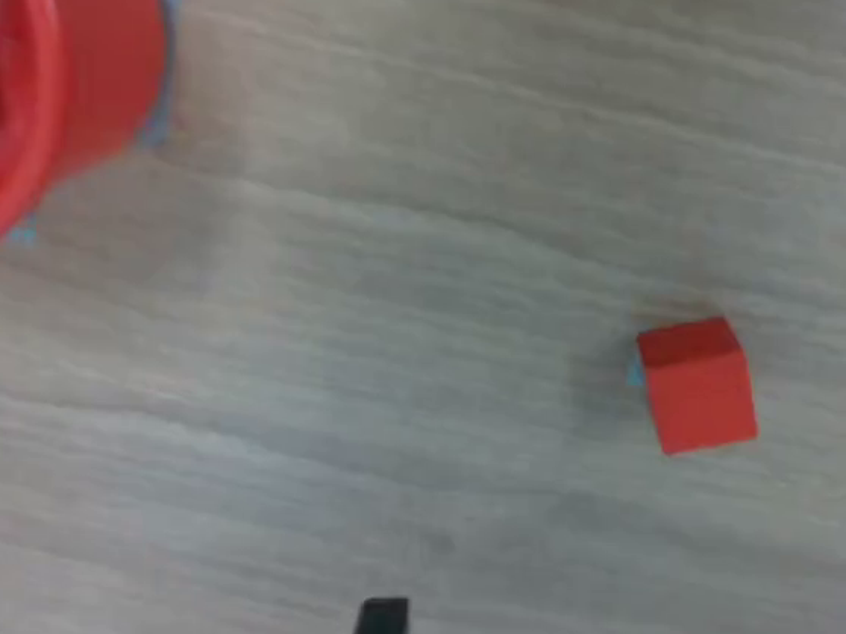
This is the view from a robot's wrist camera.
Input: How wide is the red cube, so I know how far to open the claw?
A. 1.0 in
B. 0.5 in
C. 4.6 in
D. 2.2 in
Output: A
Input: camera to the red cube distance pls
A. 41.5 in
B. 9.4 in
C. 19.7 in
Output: B
